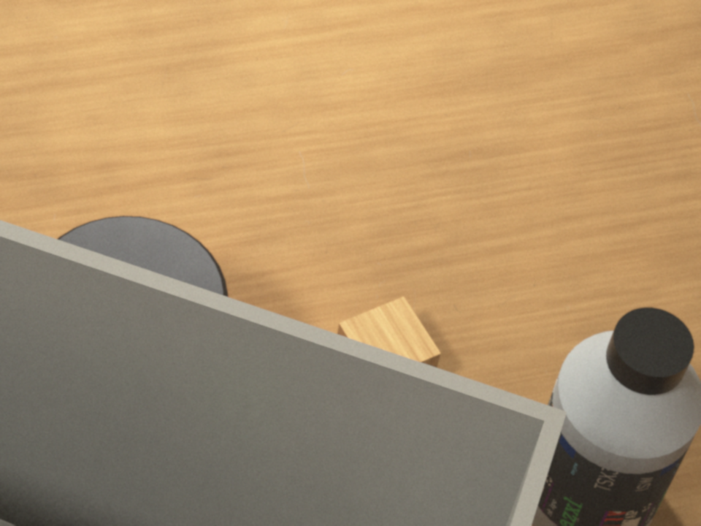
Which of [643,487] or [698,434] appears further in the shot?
[698,434]

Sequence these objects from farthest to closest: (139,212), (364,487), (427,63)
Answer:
(427,63) → (139,212) → (364,487)

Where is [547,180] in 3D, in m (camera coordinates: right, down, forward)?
(0.092, -0.039, 0.879)

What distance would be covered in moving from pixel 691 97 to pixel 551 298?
0.144m

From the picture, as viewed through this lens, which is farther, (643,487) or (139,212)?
(139,212)

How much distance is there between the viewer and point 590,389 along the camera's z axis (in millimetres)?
702

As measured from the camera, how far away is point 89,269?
0.565 m

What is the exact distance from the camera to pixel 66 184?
2.791 feet

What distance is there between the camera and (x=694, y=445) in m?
0.805

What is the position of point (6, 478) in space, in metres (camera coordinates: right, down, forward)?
(-0.127, 0.079, 0.698)

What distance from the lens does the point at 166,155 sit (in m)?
0.865

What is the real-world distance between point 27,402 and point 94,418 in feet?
0.083

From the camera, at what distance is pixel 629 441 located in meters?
0.700

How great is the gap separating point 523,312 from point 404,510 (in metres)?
0.233

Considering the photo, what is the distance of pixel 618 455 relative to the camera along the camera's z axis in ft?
2.304

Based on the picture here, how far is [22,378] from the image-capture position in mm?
632

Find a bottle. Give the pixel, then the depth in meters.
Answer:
(622,422), 0.697 meters

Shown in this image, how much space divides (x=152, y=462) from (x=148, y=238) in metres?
0.107
